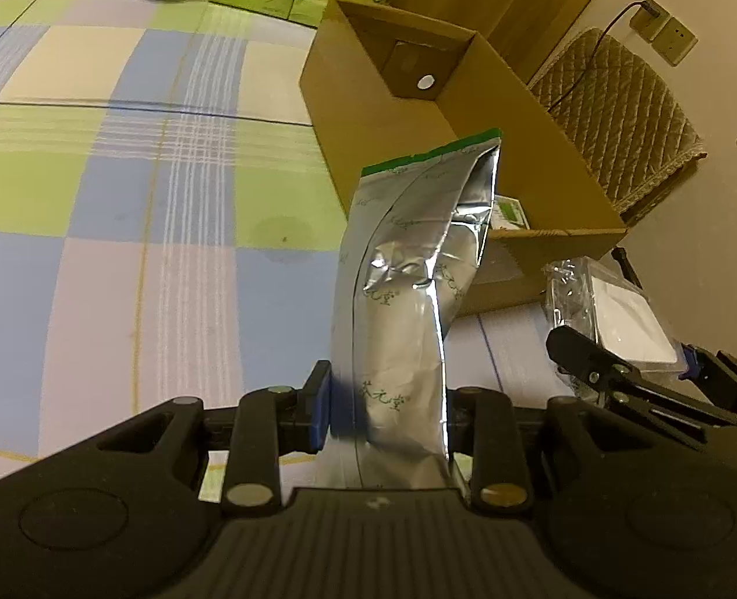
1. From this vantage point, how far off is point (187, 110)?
Approx. 399 mm.
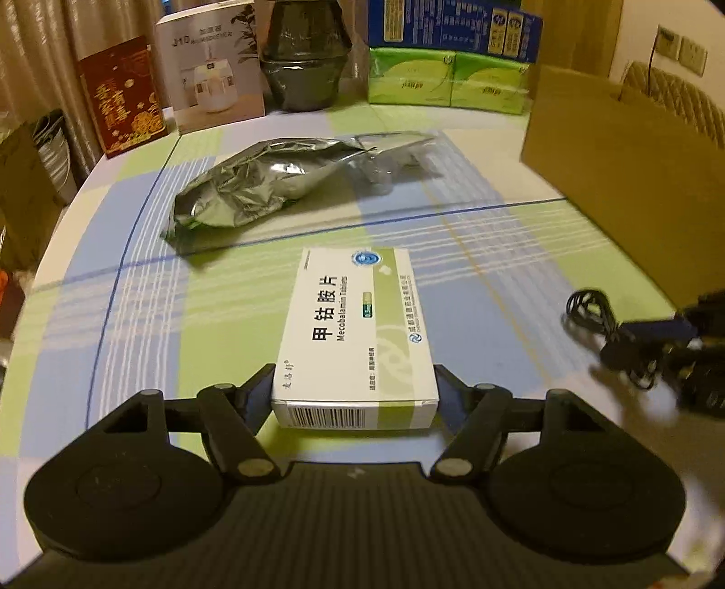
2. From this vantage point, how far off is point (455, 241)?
Approx. 264 mm.
